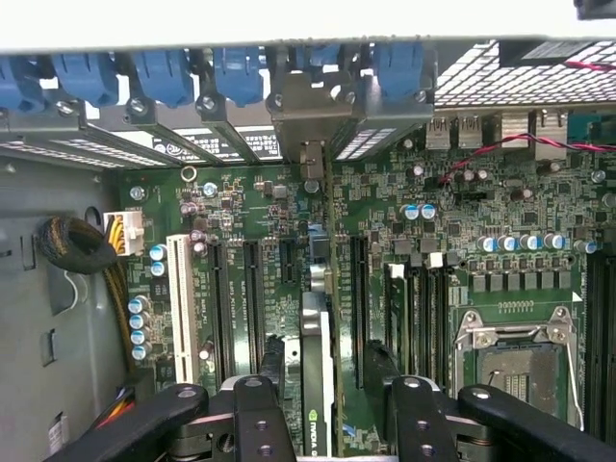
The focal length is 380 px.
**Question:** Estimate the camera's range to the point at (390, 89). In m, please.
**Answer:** 0.102 m

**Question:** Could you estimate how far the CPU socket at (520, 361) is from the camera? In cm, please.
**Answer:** 22.9 cm

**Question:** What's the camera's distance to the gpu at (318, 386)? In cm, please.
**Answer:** 14.5 cm

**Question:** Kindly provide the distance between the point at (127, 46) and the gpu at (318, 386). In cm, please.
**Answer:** 12.6 cm

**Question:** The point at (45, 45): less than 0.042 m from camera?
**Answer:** no

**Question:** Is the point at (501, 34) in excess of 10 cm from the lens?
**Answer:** no

